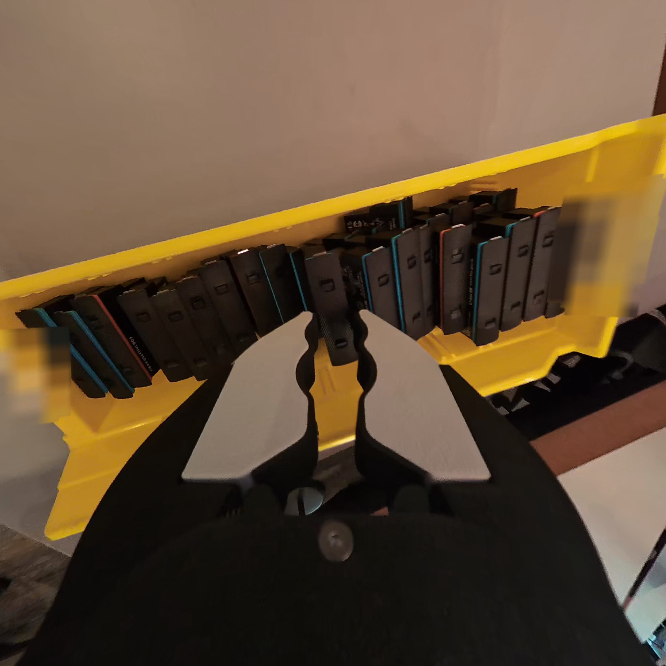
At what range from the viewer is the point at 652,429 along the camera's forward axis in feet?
0.73

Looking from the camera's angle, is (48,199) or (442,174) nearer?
(442,174)

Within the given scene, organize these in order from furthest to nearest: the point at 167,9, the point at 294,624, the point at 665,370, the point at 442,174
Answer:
the point at 665,370 > the point at 167,9 > the point at 442,174 > the point at 294,624

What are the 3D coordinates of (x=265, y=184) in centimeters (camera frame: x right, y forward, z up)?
(-3.9, 17.3, 8.7)

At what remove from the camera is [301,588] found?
0.144 feet

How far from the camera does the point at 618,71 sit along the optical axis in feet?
0.60

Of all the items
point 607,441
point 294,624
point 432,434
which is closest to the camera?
point 294,624

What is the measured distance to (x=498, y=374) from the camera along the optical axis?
0.15m

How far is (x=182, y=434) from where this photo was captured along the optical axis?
0.238 ft

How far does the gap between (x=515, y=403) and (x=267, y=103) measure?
13.25 inches

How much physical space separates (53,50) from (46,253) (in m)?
0.10

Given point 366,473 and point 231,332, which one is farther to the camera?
point 231,332

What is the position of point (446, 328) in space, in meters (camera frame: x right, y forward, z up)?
(0.060, 0.157, 0.003)

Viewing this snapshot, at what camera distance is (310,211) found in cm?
8.9

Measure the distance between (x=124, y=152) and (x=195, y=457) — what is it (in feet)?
0.55

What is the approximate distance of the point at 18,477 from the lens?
230 millimetres

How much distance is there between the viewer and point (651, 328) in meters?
0.33

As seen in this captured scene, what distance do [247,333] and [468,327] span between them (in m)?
0.12

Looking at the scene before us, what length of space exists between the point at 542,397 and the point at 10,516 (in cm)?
49.1

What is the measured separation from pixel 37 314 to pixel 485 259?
213mm

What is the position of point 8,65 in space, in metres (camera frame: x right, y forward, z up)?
(-0.142, 0.131, 0.118)

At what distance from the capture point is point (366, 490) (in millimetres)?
288
